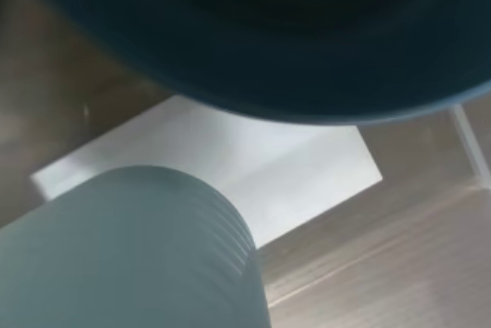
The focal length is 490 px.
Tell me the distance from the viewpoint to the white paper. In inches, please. Maybe 8.0 inches.
